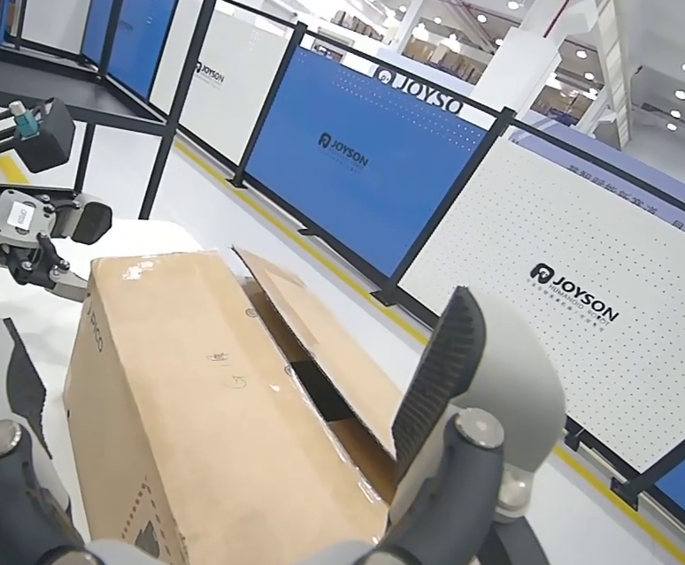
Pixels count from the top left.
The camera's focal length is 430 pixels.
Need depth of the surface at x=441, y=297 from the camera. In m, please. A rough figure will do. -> 2.57
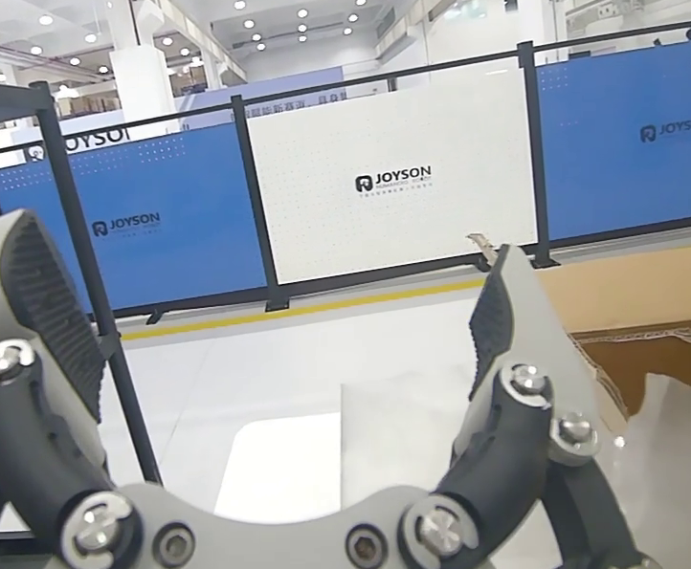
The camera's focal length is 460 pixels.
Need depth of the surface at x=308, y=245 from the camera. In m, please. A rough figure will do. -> 2.51
